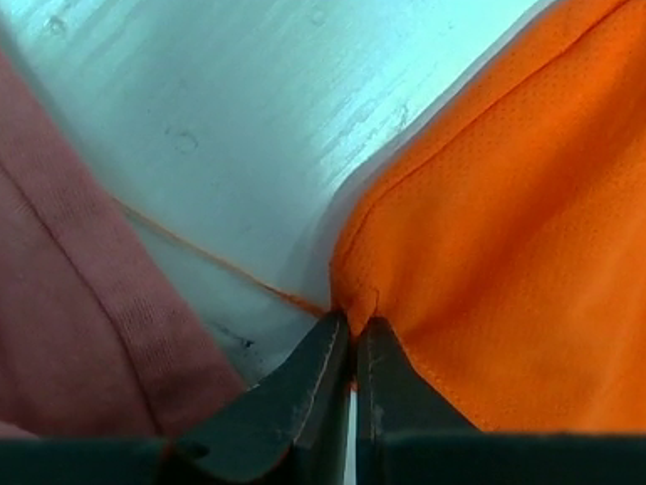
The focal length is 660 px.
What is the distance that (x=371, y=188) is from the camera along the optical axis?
0.441ft

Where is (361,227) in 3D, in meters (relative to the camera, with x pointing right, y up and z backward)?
(0.008, 0.003, -0.135)

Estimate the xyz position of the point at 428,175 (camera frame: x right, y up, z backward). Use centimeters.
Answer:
(2.2, 1.4, -13.3)

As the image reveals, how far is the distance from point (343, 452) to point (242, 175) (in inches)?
2.42

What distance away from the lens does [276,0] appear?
12.0 centimetres

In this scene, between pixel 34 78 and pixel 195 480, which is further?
pixel 34 78

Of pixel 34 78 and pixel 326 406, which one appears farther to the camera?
pixel 34 78

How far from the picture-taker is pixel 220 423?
0.086m

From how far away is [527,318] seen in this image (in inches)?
5.54

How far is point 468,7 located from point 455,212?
4.1cm

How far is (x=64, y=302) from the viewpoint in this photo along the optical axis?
0.119 m

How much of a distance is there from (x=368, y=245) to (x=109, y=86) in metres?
0.058

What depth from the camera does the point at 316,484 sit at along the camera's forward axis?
0.087 m

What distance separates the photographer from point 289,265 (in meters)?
0.142

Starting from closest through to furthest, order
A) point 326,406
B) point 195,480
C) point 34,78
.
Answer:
point 195,480 < point 326,406 < point 34,78

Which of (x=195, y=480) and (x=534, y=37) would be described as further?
(x=534, y=37)

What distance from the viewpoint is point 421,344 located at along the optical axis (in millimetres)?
146

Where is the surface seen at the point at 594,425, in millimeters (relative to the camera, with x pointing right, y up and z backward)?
(67, -45, -156)

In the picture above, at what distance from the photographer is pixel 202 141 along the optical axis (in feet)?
0.422

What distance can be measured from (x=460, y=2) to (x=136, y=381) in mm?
95

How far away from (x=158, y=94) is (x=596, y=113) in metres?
0.087

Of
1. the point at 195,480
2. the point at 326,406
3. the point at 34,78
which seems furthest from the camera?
the point at 34,78

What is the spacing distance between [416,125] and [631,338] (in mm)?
74
